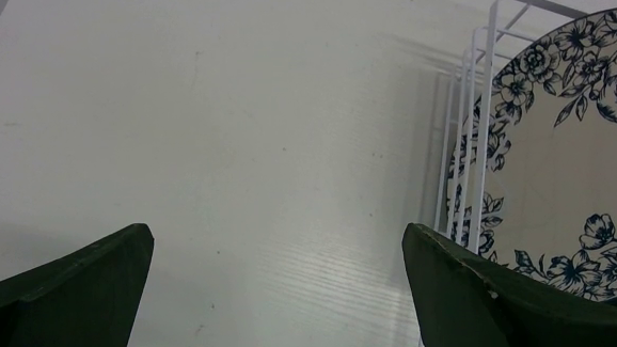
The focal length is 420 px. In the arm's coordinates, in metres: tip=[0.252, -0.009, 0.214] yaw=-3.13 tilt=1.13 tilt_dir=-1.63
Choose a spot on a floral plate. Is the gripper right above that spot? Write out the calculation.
Floral plate: at (560, 193)
Spot straight below the gripper: (245, 266)
Offset right in the picture ≈ 0.214 m
Offset up in the picture ≈ 0.045 m
Picture right, in the arm's axes = (cos(yaw), sin(yaw)) = (cos(-3.13), sin(-3.13)) = (-1.000, -0.012)
Picture up, in the arm's axes = (-sin(yaw), cos(yaw)) = (0.012, -1.000)
Move = offset right · picture right + offset up · picture up = 0.214 · (-1.000, -0.012) + 0.045 · (0.012, -1.000) = (-0.213, -0.048) m
New position = tip + move = (0.252, -0.009) + (-0.213, -0.048) = (0.039, -0.057) m
Length of the move = √((-0.213)² + (-0.048)²) = 0.218 m
Lined up (within 0.02 m)? 0.218 ≥ 0.02, so no
